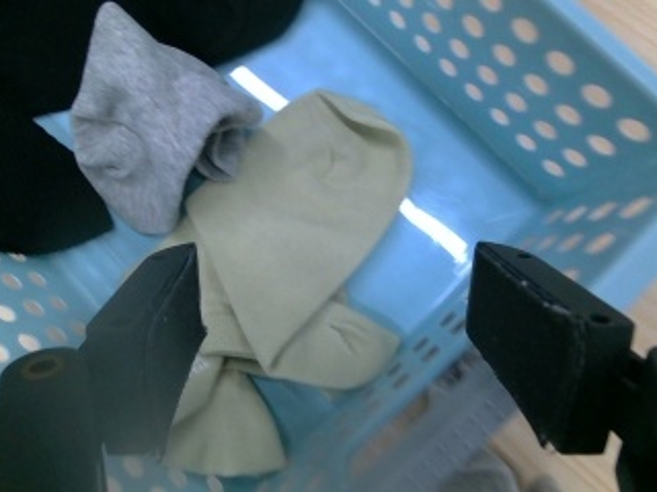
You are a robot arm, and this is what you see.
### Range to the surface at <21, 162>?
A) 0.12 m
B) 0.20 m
B

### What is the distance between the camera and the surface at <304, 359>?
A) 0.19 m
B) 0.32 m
A

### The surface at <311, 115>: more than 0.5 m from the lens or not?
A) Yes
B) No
B

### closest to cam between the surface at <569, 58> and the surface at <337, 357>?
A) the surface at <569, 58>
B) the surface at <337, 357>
A

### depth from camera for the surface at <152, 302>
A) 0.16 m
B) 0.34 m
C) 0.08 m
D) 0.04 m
C

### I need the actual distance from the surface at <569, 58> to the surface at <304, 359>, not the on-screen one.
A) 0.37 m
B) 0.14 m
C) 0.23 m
B

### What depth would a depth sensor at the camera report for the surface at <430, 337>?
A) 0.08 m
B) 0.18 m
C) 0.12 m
B

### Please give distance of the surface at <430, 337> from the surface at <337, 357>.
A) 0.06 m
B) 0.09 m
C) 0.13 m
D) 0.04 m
D

